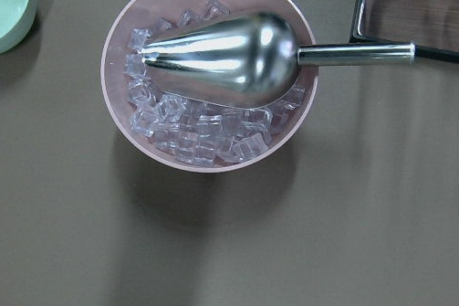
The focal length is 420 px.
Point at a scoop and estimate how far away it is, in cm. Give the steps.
Pixel: (241, 60)
Opposite edges: (268, 13), (287, 89)
Apparent size = sqrt((287 - 268)^2 + (89 - 13)^2) = 78 px
True size ≈ 6.8 cm
Distance from the camera = focal length * true size / apparent size = 420 * 6.8 / 78 = 36.6 cm
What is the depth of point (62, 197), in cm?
46.0
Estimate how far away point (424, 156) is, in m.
0.457
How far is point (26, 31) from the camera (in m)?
0.474
